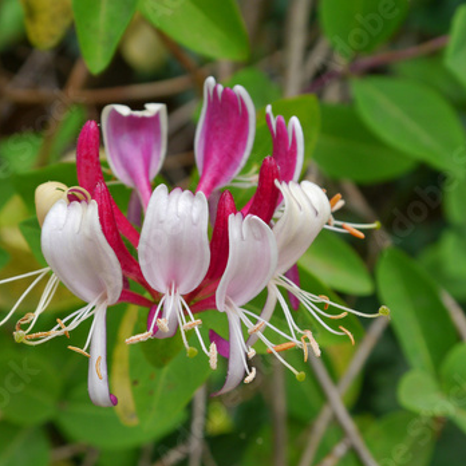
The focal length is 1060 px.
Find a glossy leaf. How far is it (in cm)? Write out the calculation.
Position in the image: (415, 311)
Opposite edges: (389, 249), (435, 374)
Size in the image = √((435 - 389)² + (374 - 249)²) = 133 px
True size ≈ 2.5 cm
Depth = focal length × true size / size in the image = 1060 × 2.5 / 133 = 19.9 cm
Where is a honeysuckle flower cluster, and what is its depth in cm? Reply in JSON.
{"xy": [182, 239], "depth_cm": 14.0}
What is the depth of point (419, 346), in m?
0.202
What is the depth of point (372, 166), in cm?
21.7
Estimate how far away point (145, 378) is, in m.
0.164
